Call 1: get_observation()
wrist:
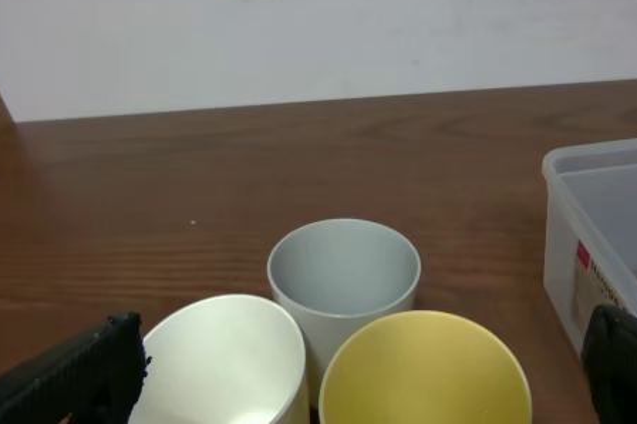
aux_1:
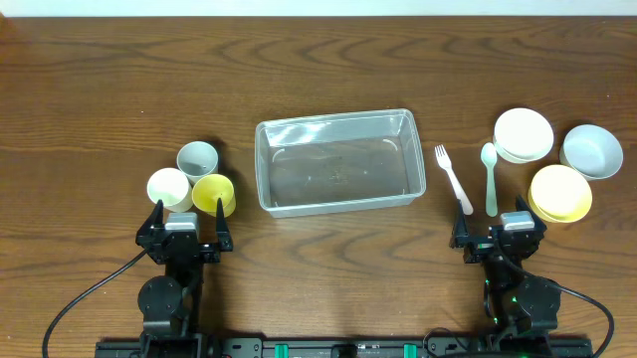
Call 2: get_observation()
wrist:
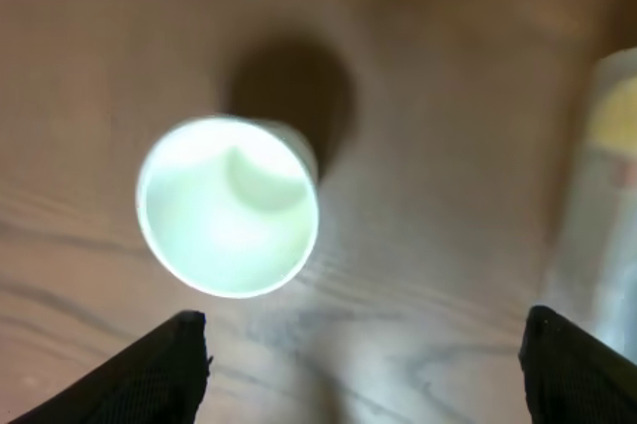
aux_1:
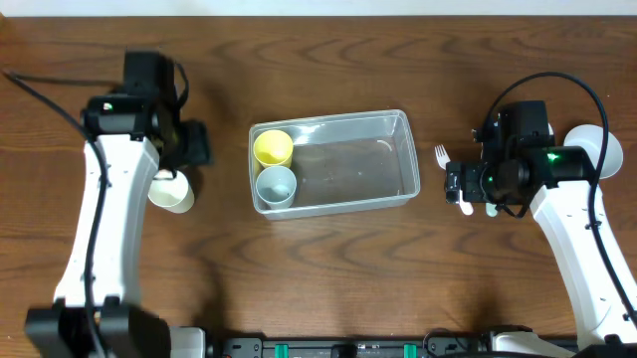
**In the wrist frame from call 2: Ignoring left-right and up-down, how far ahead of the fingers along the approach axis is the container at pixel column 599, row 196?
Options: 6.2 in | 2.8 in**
6.2 in

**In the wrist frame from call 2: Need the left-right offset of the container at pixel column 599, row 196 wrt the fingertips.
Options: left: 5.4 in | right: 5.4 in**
right: 5.4 in

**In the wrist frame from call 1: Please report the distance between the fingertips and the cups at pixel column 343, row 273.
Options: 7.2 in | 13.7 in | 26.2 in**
7.2 in

